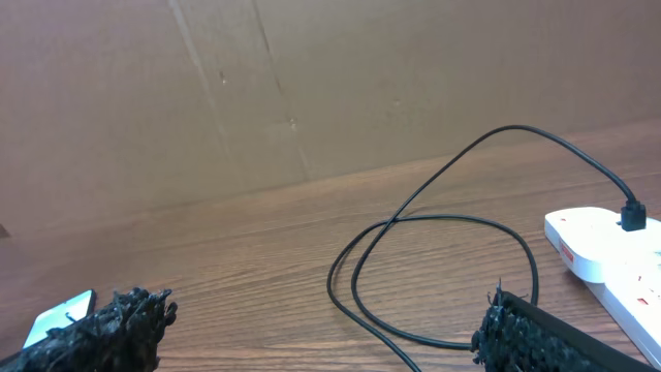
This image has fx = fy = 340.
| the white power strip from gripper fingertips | 10.8 inches |
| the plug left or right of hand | Right |
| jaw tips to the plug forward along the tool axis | 6.0 inches |
